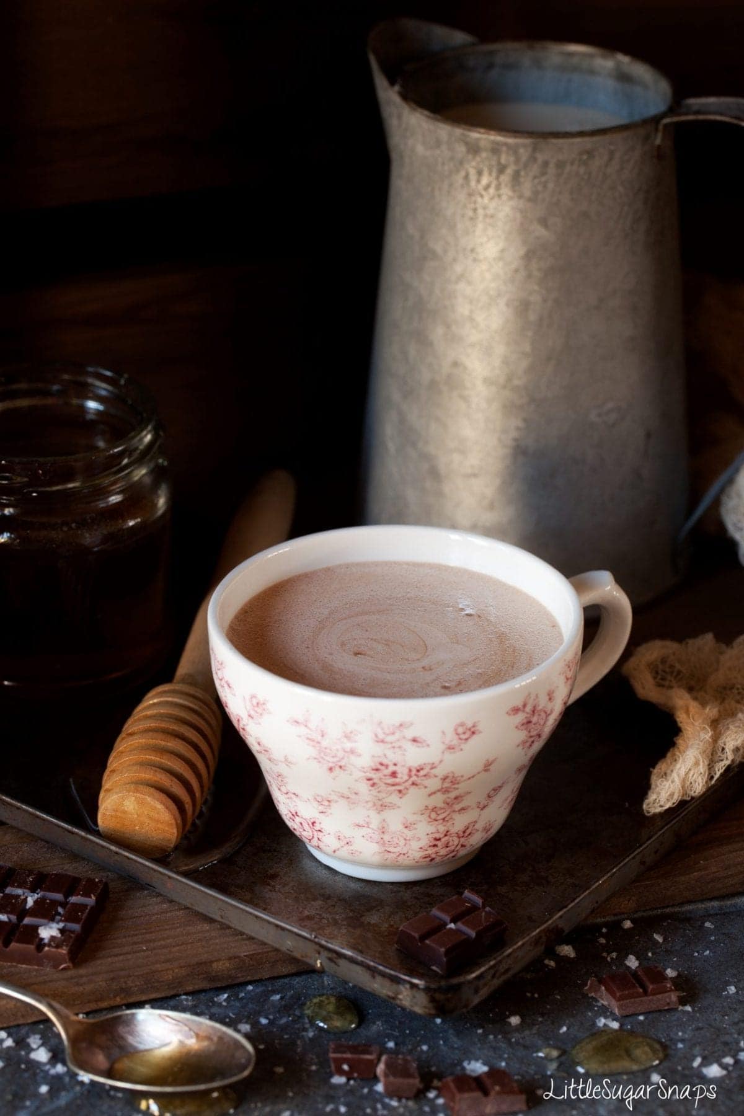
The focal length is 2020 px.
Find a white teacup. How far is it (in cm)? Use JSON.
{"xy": [406, 743], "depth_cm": 48.6}
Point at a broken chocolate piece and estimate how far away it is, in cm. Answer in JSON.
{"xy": [452, 933], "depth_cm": 49.5}
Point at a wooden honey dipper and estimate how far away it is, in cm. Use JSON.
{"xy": [185, 708], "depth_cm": 56.2}
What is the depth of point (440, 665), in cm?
51.2
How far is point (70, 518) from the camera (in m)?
0.596
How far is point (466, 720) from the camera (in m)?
0.486
